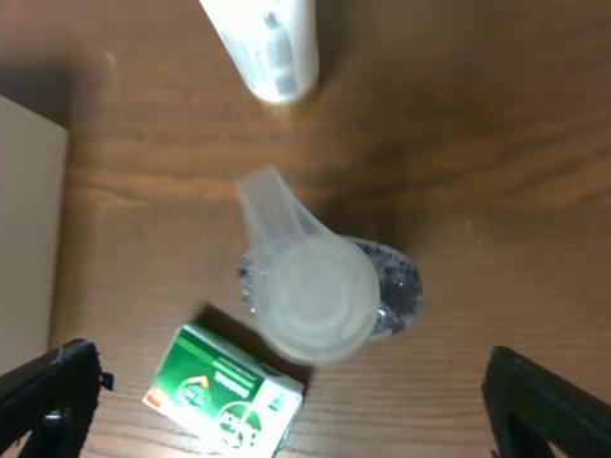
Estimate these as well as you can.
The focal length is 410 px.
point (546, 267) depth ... 26.3 cm
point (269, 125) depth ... 29.1 cm
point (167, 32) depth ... 30.7 cm
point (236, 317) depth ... 27.9 cm
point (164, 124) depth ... 29.9 cm
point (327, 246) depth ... 11.5 cm
